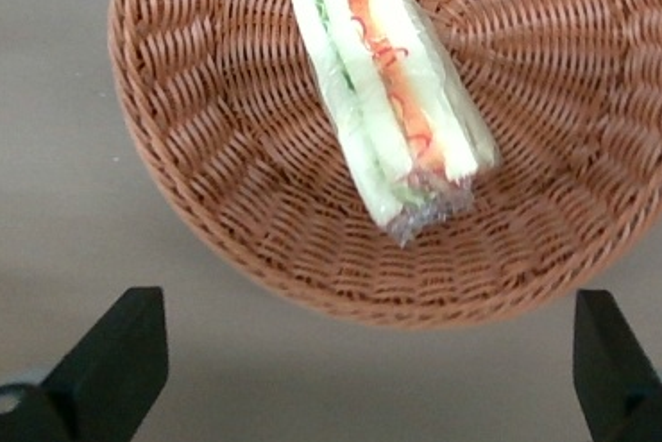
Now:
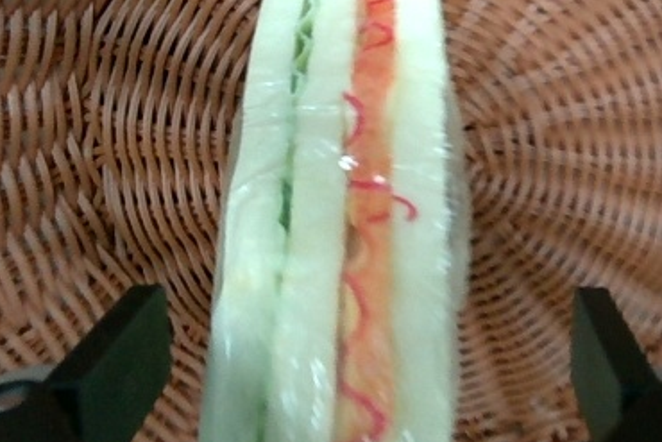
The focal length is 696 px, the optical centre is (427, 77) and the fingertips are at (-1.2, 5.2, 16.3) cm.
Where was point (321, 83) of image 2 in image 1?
[337, 19]
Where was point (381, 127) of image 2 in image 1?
[373, 22]
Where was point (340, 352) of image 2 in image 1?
[400, 124]
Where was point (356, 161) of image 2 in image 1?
[371, 45]
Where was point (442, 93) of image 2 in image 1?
out of view
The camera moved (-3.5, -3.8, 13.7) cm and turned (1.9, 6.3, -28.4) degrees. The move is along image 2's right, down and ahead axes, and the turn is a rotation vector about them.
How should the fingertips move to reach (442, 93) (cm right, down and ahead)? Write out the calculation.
Match in image 1: out of view, so can't triangulate
Depth ≈ 16.6 cm
Right of the camera = (x − centre x) × depth ÷ focal length = (442 − 427) × 16.6 ÷ 696 = 0.4 cm
Down from the camera = (y − centre y) × depth ÷ focal length = (93 − 77) × 16.6 ÷ 696 = 0.4 cm
Offset = (right, down, depth) − fingertips = (0.4, 0.4, 16.6) − (-1.2, 5.2, 16.3) = (1.6, -4.8, 0.3) cm
Between the fingers? no
